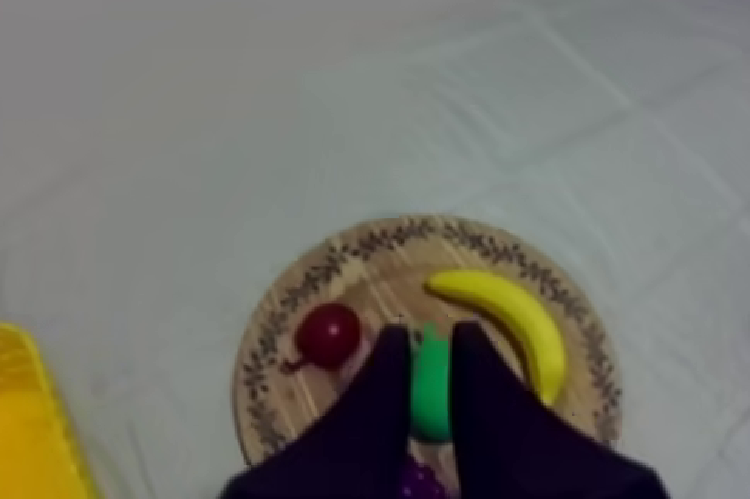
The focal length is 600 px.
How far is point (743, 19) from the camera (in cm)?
89.2
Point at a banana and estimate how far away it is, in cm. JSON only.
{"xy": [480, 289], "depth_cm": 50.8}
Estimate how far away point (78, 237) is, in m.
0.517
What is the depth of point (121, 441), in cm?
42.6
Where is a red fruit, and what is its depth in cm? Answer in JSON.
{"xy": [328, 336], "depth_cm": 45.6}
